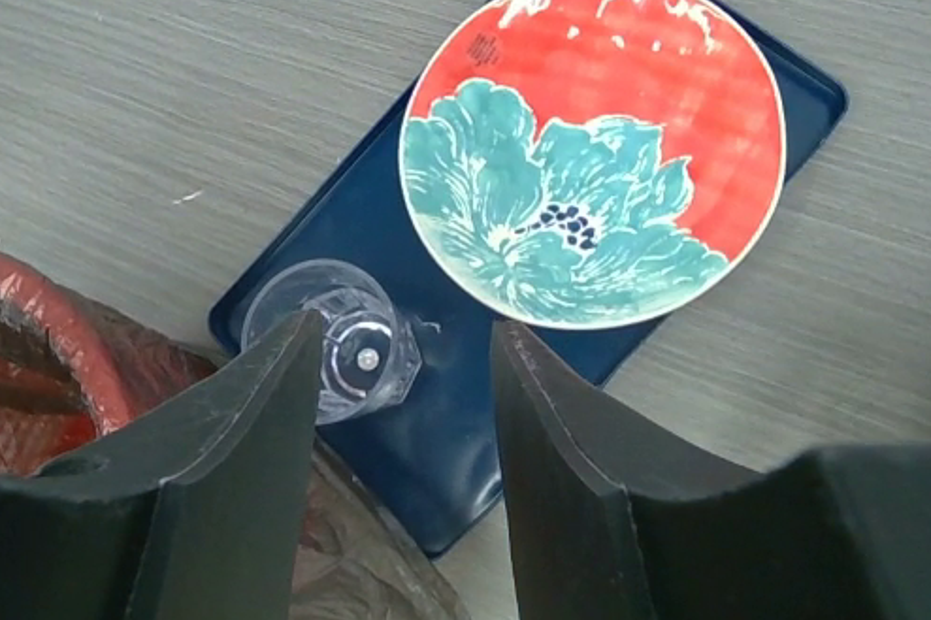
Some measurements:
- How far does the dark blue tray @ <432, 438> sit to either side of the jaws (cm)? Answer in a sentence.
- Measured sideways from the fingers, the position of the dark blue tray @ <432, 438> is 1.2 cm right.
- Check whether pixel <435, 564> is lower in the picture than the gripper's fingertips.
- Yes.
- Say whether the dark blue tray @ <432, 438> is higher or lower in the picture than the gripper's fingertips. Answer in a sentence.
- The dark blue tray @ <432, 438> is lower in the picture.
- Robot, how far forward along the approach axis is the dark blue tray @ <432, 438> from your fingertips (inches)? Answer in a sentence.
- To be level with the dark blue tray @ <432, 438>, the gripper must still advance 4.4 in.
